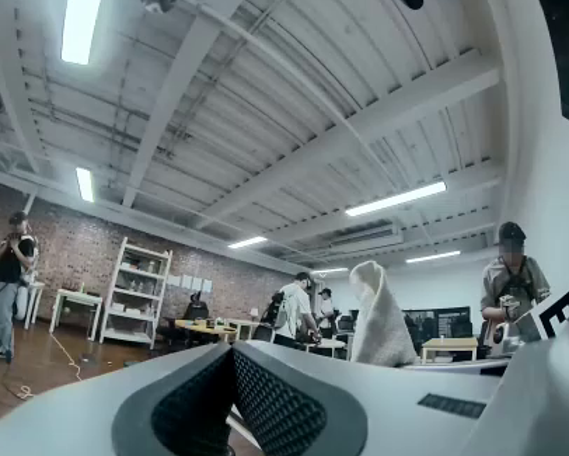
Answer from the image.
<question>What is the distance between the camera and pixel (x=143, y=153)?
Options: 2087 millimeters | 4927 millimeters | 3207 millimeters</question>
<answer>2087 millimeters</answer>
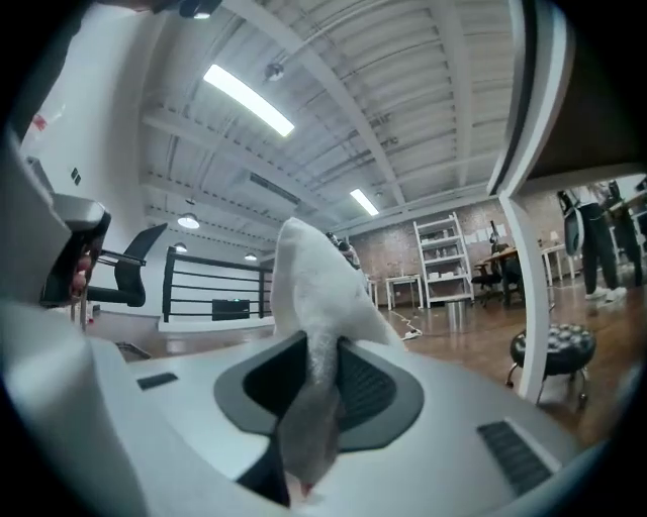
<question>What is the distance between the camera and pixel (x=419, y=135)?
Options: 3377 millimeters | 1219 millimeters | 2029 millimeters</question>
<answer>2029 millimeters</answer>
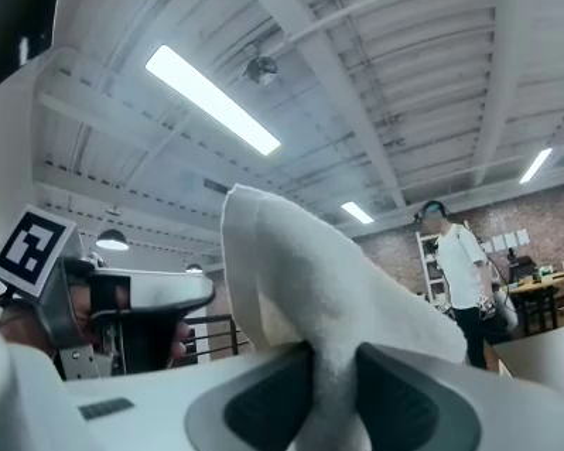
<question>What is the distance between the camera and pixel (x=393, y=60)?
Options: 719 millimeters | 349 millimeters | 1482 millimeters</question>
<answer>1482 millimeters</answer>
